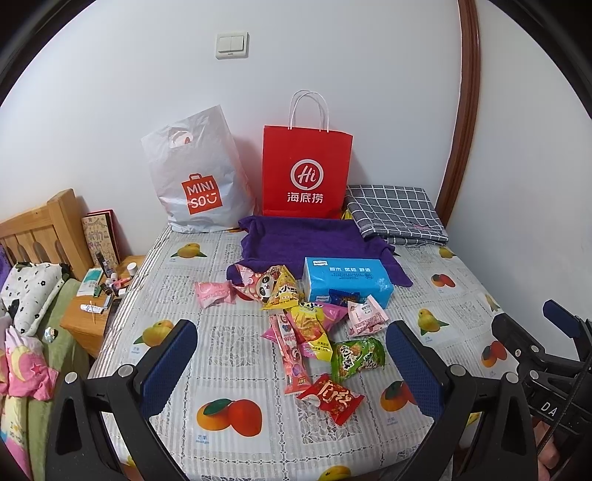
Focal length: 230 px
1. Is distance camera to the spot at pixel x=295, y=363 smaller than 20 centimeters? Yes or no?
No.
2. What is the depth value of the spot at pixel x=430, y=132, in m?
0.60 meters.
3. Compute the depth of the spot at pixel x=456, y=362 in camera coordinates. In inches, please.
12 inches.
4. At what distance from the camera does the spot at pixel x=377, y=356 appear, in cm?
28 centimeters.
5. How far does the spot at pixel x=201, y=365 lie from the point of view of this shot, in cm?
28 centimeters.
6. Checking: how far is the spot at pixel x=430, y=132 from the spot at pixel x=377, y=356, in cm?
75 centimeters.
